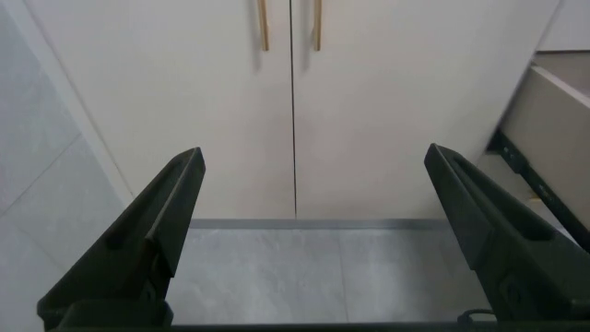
| the cabinet doors at pixel [387, 110] depth (from camera) | 23 inches |
| the floor at pixel [276, 267] depth from viewpoint | 33 inches |
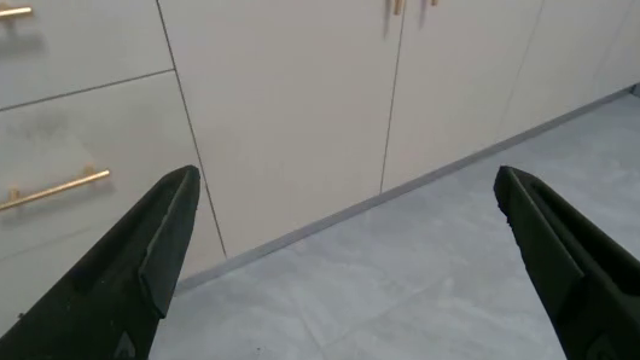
| the drawer fronts at pixel [48, 106] depth (from camera) | 20 inches |
| the surface at [475, 56] depth from viewpoint | 35 inches |
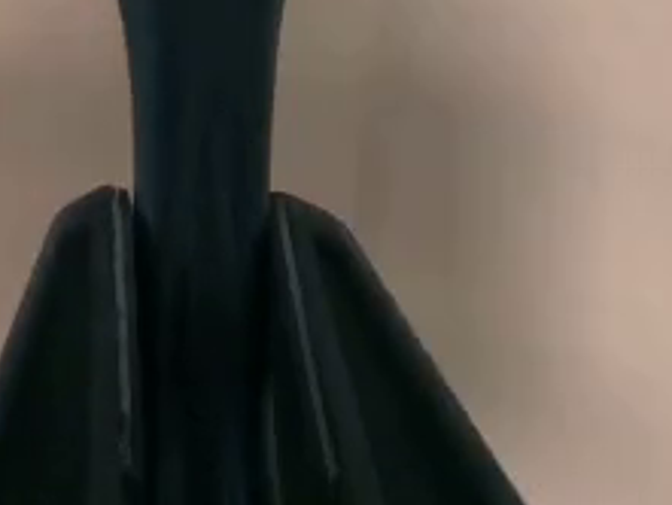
| the surface at [597, 320] depth (from camera) | 8 inches |
| the surface at [390, 135] depth from viewpoint | 8 inches |
